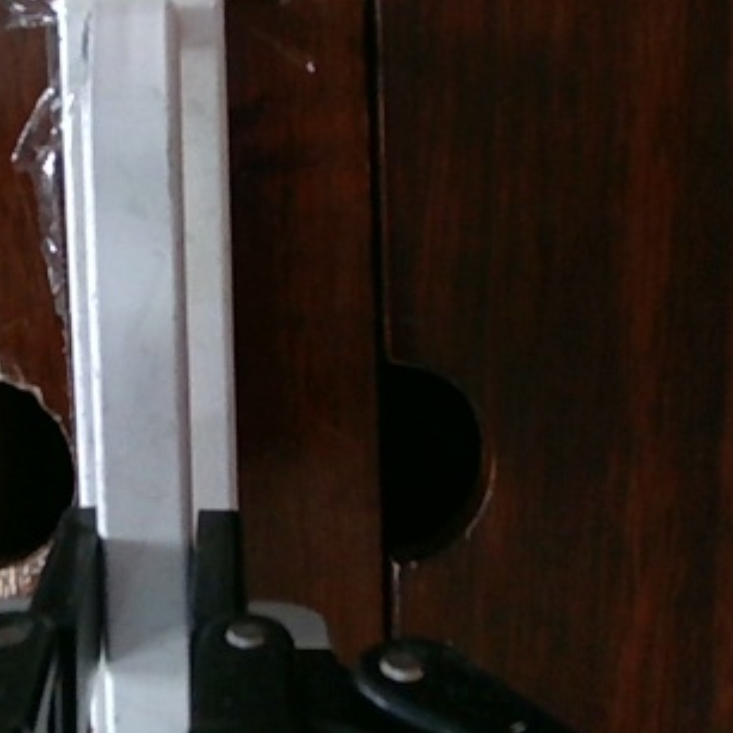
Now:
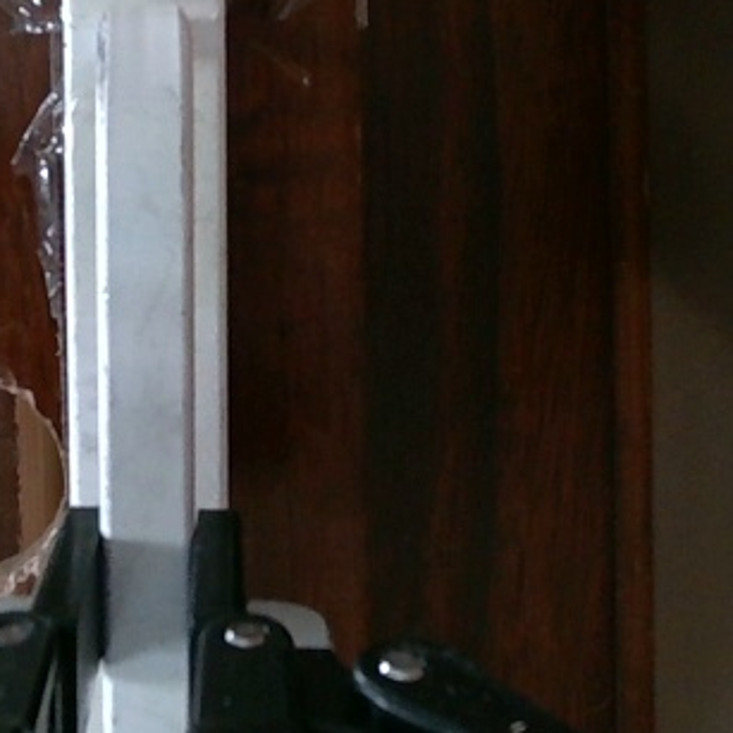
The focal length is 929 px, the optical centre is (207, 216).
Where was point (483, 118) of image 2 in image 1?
[697, 64]
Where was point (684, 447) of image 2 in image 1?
out of view
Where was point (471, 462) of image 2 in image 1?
[670, 611]
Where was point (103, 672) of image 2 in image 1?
moved
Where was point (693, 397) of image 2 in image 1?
out of view
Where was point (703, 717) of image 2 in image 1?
out of view
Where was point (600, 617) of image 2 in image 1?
out of view
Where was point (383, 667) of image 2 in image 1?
on the gripper
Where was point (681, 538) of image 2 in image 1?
out of view
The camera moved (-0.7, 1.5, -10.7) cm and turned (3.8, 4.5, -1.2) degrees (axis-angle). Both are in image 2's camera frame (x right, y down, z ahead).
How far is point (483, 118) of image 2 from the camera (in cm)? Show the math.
In image 1: (697, 64)
Lens distortion: small
With the camera's turn undone = (697, 64) rotated by (-3.8, -4.5, 1.2) degrees = (606, 140)
Disparity in x = 606 - 483 = 123 px
Pixels from centre = 606 - 207 = 399 px
Depth = (focal length × move right - pixels from centre × move ahead) / disparity = (929 × (-0.7) - 399 × (-10.7)) / 123 = (-650.3 - (-4269.3)) / 123 = 3619 / 123 = 29.4 cm
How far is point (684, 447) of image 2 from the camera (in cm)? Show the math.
In image 1: out of view, so can't triangulate
Depth ≈ 28.2 cm
